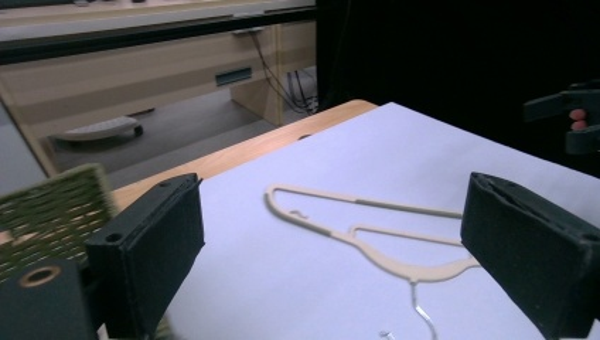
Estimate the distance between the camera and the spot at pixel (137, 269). roughly 6.4 cm
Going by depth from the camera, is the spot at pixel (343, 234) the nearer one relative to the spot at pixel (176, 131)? yes
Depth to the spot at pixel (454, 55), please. roughly 101.3 cm
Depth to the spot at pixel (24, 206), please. roughly 29.1 cm
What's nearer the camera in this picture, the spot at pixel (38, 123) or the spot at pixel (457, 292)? the spot at pixel (457, 292)
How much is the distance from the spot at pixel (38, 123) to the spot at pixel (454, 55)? roughly 153.5 cm
